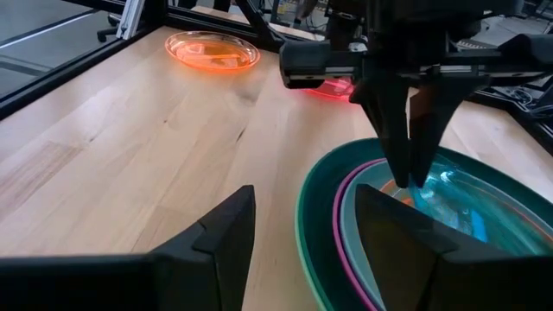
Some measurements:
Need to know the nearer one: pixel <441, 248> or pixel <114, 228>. pixel <441, 248>
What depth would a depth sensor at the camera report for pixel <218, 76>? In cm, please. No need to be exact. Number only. 43
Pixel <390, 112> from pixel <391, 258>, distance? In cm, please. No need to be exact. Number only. 13
